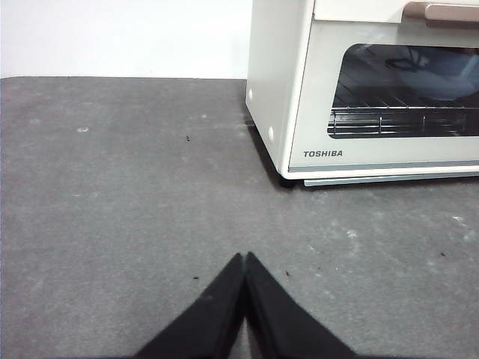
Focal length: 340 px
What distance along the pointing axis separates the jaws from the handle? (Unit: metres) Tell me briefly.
I'd say 0.177 m.

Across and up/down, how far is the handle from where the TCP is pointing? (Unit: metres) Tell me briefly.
Translate 0.143 m to the right and 0.097 m up.

